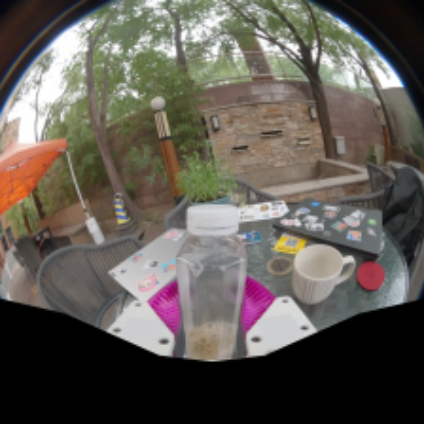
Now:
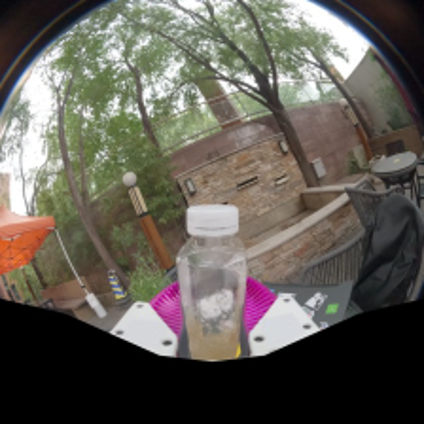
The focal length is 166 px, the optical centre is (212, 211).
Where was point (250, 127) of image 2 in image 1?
[284, 86]
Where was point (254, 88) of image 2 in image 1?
[296, 55]
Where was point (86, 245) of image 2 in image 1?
[96, 167]
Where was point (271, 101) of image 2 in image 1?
[311, 71]
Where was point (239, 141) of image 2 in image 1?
[271, 94]
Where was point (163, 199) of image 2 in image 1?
[188, 127]
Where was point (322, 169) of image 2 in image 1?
[343, 148]
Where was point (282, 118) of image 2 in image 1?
[318, 89]
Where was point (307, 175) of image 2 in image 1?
[328, 146]
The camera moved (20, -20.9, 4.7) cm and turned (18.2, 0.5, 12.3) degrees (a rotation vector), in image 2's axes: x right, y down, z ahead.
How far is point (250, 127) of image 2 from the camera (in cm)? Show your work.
Same point in image 1: (284, 86)
Lens distortion: too large to triangulate
Depth by eye: about 323.9 cm
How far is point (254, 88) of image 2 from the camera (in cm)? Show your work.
Same point in image 1: (296, 55)
Lens distortion: too large to triangulate
Depth by eye: about 272.7 cm
